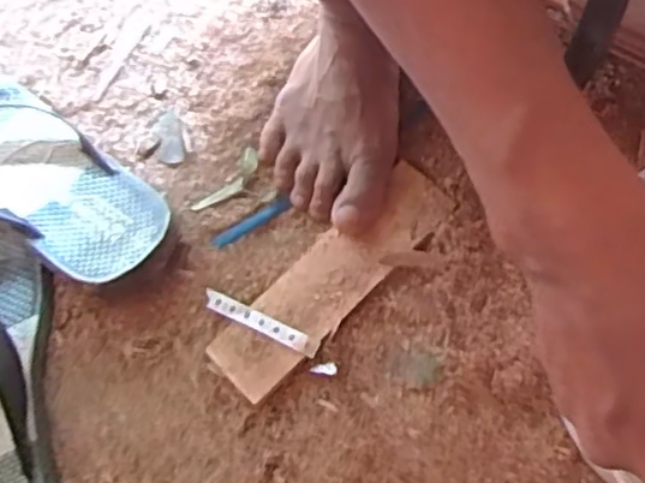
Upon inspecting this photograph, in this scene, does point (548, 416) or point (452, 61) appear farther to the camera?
point (548, 416)

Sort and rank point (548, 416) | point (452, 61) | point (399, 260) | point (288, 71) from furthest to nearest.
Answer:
1. point (288, 71)
2. point (399, 260)
3. point (548, 416)
4. point (452, 61)

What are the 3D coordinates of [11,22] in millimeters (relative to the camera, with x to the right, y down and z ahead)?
(-256, -187, 660)

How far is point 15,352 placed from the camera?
0.54 metres

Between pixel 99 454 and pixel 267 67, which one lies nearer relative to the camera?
pixel 99 454

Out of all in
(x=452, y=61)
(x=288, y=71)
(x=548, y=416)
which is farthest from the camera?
(x=288, y=71)

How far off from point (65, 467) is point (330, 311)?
0.19 meters

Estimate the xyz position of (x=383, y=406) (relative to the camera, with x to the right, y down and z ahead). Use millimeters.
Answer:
(43, 108, 508)

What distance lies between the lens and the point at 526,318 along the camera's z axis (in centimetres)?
49.7

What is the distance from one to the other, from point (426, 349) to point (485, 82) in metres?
0.32

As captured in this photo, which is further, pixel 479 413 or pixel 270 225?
pixel 270 225

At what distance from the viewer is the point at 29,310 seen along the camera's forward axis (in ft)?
1.83

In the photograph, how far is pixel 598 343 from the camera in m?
0.24

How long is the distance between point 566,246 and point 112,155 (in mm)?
446

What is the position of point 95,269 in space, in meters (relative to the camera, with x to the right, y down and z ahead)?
(-0.148, 0.016, 0.540)

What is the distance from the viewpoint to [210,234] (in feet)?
1.86

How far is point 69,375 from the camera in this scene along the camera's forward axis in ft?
1.82

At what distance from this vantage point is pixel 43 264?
57.0cm

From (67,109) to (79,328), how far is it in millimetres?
180

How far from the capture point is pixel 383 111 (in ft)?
1.79

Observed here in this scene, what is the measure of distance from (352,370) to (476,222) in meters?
0.13

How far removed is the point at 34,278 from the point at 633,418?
0.44 m

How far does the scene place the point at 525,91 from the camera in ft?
0.72
